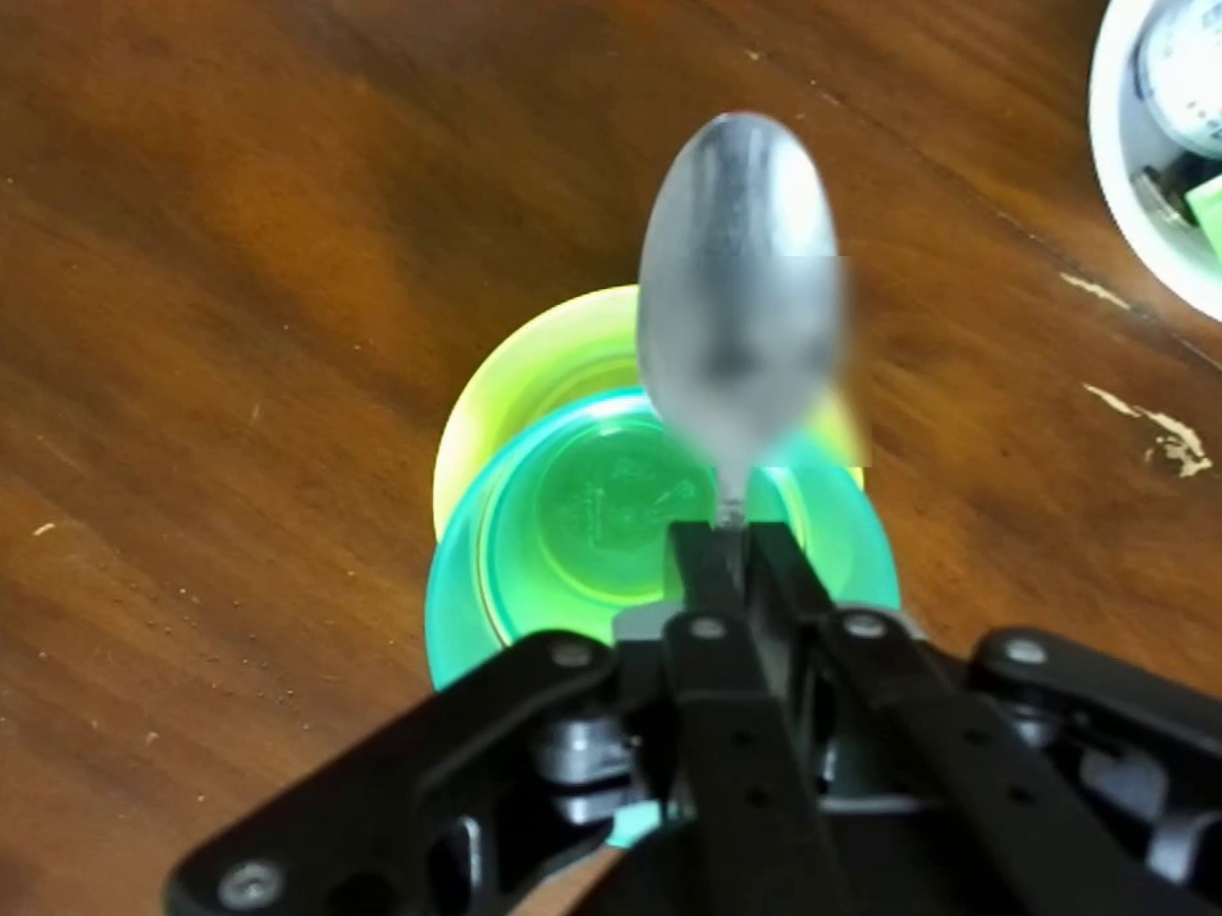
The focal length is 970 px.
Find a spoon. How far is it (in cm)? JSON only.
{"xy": [742, 321], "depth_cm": 15.7}
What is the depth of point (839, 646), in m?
0.125
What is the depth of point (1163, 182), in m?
0.296
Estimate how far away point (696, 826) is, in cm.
8.4
